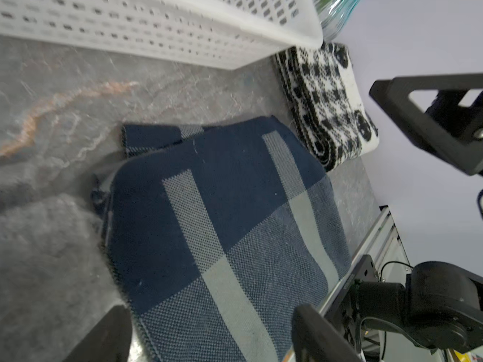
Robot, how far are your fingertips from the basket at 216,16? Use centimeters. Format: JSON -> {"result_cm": 16.4}
